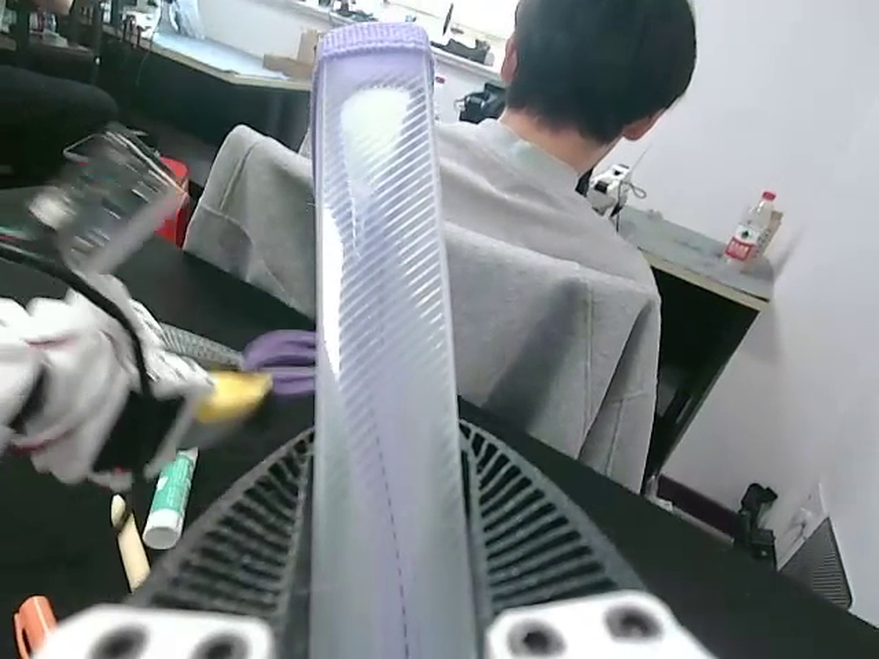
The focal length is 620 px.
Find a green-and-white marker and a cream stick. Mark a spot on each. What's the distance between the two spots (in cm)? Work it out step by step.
Green-and-white marker: at (172, 501), depth ~ 36.0 cm
Cream stick: at (128, 542), depth ~ 34.6 cm
Gap in the image plane ~ 2.6 cm
Depth gap = 36.0 - 34.6 = 1.4 cm
Distance = sqrt(gap in the image plane**2 + depth gap**2) = sqrt(2.6**2 + 1.4**2) = 3.0 cm
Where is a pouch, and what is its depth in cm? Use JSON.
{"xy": [378, 275], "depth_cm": 12.0}
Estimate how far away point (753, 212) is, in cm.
178.8
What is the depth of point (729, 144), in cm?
186.5
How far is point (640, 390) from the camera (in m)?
0.626
